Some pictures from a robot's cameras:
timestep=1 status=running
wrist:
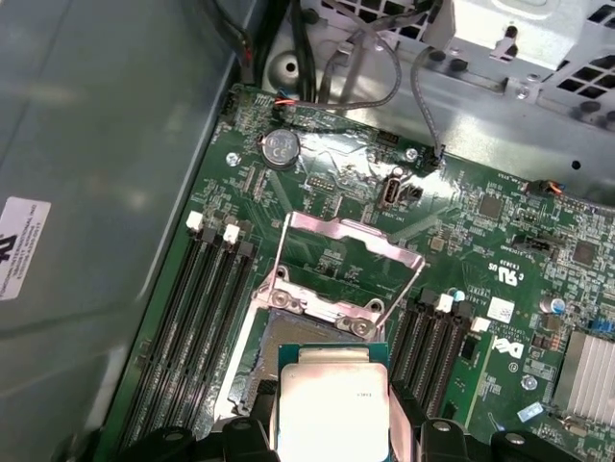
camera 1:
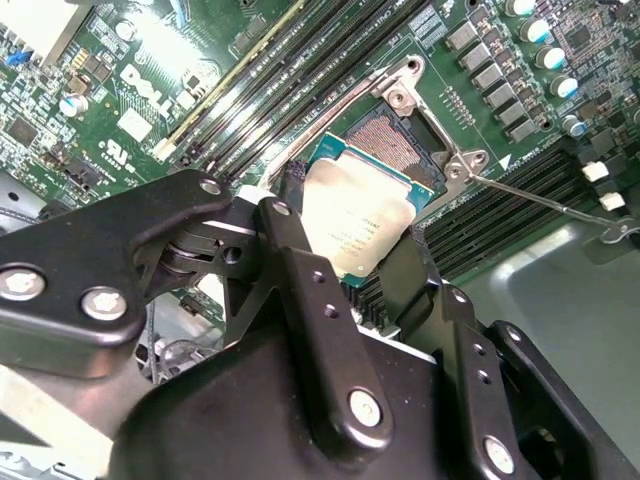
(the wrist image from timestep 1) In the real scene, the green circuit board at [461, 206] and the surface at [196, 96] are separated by 15.3 cm, point to point.
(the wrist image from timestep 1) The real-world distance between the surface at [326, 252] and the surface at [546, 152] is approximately 14.9 cm.
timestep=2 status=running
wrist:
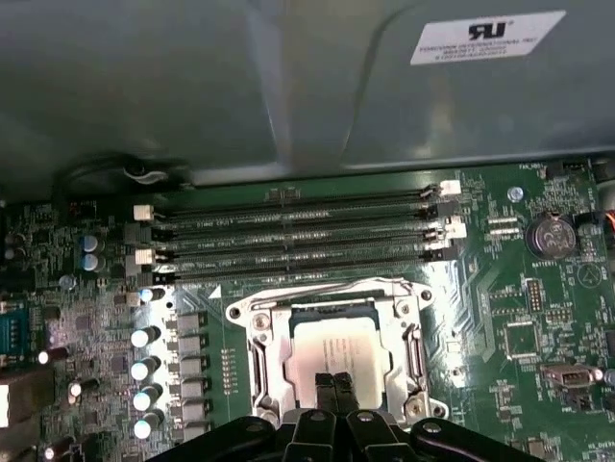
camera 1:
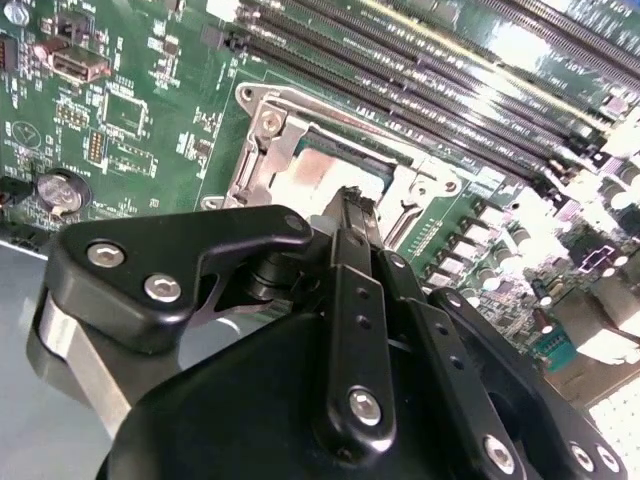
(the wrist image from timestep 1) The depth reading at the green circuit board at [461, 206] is 21.5 cm.
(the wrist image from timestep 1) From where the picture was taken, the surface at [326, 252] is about 21.2 cm away.
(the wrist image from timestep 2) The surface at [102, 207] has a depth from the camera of 19.1 cm.
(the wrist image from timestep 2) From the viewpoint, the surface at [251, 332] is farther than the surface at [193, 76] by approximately 8.1 cm.
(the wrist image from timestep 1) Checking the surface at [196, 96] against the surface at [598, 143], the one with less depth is the surface at [196, 96].
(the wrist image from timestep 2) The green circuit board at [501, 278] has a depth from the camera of 19.0 cm.
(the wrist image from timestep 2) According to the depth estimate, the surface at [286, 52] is 9.0 cm from the camera.
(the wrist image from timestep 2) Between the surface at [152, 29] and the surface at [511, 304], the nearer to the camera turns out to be the surface at [152, 29].
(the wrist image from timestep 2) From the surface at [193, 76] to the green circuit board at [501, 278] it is 16.8 cm.
